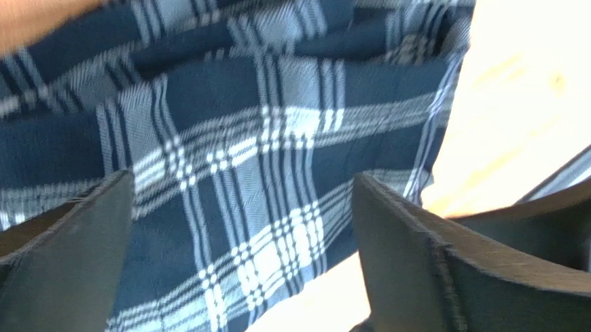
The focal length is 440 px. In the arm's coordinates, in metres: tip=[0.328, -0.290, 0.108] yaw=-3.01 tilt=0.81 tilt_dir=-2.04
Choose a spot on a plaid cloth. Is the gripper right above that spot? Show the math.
Plaid cloth: pixel (251, 81)
Going straight down, the gripper lands at: (189, 153)
Offset right in the picture ≈ 0.031 m
Offset up in the picture ≈ 0.028 m
Picture right, in the arm's axes = (cos(yaw), sin(yaw)) = (cos(-3.01), sin(-3.01)) = (-0.991, -0.131)
Picture up, in the arm's axes = (-sin(yaw), cos(yaw)) = (0.131, -0.991)
Move = offset right * picture right + offset up * picture up = 0.031 * (-0.991, -0.131) + 0.028 * (0.131, -0.991) = (-0.027, -0.032) m
New position = tip + move = (0.328, -0.290) + (-0.027, -0.032) = (0.301, -0.322) m
Distance to move = sqrt((-0.027)^2 + (-0.032)^2) = 0.042 m
Lined up (within 0.02 m)? 0.042 >= 0.02, so no
